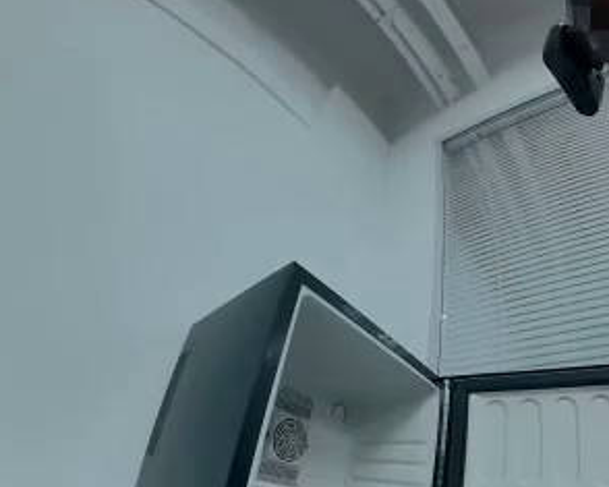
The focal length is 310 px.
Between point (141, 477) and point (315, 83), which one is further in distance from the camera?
point (315, 83)

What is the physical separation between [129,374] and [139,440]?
4.90 inches

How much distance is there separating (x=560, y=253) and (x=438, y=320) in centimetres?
35.8

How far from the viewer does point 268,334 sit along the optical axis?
1.095 ft

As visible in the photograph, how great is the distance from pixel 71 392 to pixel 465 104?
1776mm

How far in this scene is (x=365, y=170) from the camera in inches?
54.61

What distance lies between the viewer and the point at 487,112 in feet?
4.09

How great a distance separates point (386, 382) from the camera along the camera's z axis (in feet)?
1.73

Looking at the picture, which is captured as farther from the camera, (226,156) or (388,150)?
(388,150)

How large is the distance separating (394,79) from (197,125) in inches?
51.84

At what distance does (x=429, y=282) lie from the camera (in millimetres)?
863

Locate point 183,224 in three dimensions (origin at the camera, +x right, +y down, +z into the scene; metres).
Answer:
(-0.276, -0.051, 0.735)

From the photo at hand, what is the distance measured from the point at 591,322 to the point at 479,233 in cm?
44.0

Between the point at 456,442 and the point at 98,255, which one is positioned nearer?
the point at 456,442

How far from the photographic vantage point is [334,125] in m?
1.39

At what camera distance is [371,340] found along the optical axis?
44.5 cm

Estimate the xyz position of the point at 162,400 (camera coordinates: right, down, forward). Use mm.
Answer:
(-275, 274, 512)

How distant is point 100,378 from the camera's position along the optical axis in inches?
18.99

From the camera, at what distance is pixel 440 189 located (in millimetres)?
1142

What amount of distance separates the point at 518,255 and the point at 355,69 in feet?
4.75

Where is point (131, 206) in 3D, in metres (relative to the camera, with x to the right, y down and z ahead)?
(-0.371, -0.097, 0.677)

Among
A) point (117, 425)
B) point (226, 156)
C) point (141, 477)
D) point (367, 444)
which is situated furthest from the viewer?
point (226, 156)

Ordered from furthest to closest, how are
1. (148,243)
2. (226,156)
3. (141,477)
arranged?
(226,156) → (148,243) → (141,477)
